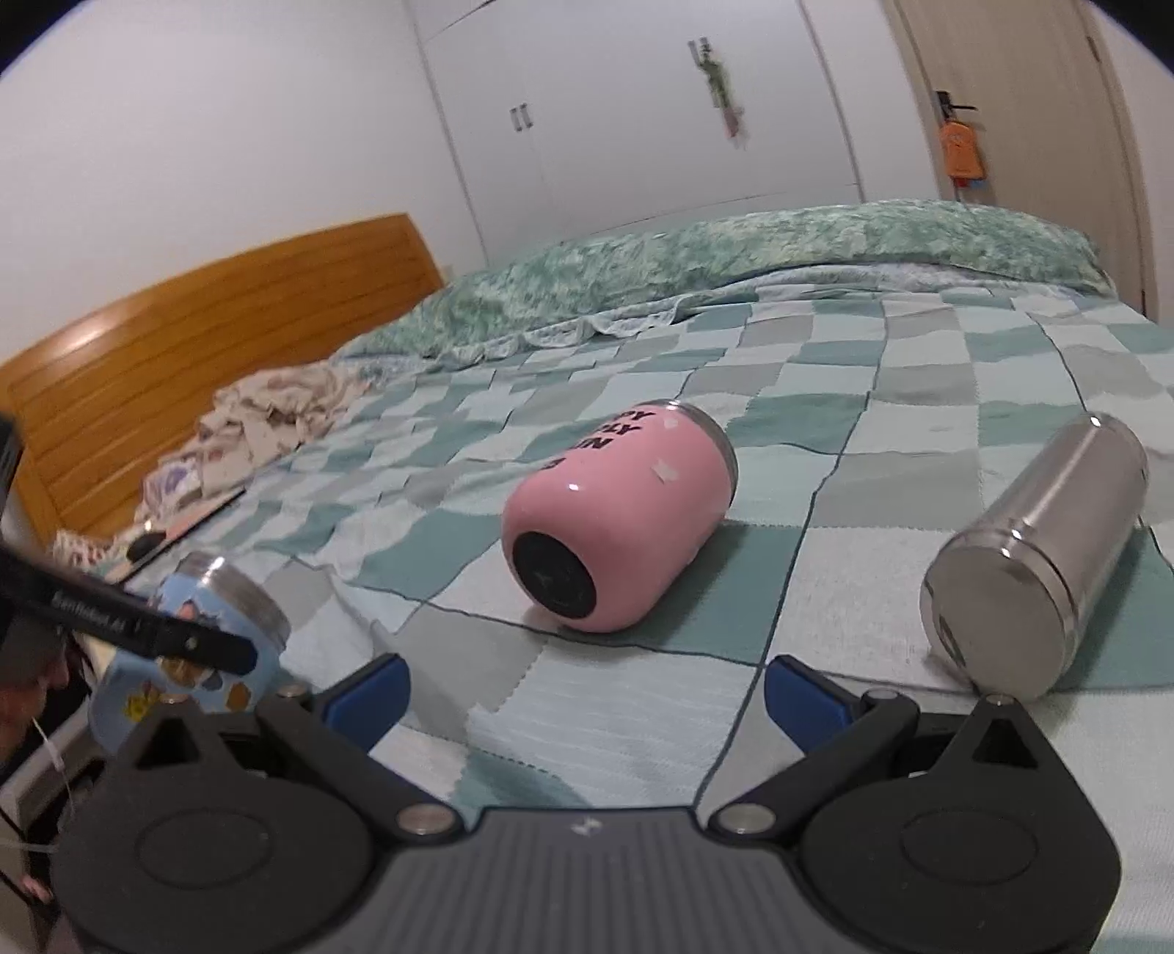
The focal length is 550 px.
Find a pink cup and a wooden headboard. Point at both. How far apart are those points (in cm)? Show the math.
Pink cup: pixel (596, 531), depth: about 21.8 cm
Wooden headboard: pixel (226, 323), depth: about 133.9 cm
Difference in the image plane: about 130.8 cm
Depth difference = 133.9 - 21.8 = 112.1 cm
Total distance = sqrt(difference in the image plane^2 + depth difference^2) = sqrt(130.8^2 + 112.1^2) = 172.3 cm
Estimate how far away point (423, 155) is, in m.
2.026
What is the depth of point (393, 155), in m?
1.891
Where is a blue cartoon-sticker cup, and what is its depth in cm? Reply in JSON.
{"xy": [205, 588], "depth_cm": 21.7}
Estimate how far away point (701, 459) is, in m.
0.260
